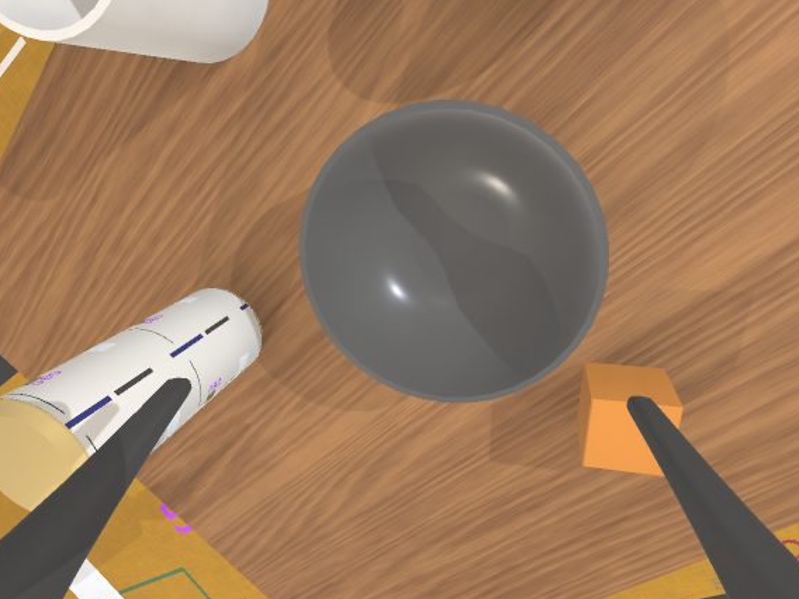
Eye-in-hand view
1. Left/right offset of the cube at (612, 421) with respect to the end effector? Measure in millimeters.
right 91 millimeters
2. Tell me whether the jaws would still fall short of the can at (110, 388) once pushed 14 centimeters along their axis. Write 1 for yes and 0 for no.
0
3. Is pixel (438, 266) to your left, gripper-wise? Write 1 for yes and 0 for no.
0
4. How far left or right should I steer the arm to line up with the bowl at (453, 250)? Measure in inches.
right 0.8 inches
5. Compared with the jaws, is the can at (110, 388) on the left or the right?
left
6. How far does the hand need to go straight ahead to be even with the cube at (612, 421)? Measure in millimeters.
91 millimeters
